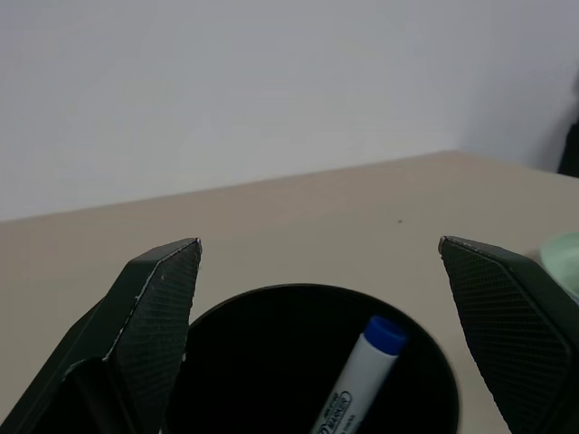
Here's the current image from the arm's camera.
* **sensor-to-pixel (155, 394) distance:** 68 mm
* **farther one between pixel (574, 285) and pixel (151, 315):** Pixel (574, 285)
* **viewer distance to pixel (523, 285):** 68 mm
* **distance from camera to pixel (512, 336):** 69 mm
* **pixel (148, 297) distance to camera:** 68 mm
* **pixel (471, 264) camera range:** 85 mm
